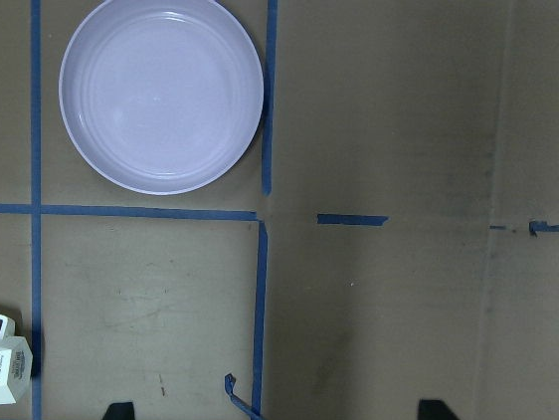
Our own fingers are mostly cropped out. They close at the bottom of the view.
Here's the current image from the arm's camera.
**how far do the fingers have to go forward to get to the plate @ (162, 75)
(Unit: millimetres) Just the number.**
329

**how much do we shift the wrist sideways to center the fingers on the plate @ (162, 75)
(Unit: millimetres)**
left: 95

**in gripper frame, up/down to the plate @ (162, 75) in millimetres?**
up: 192

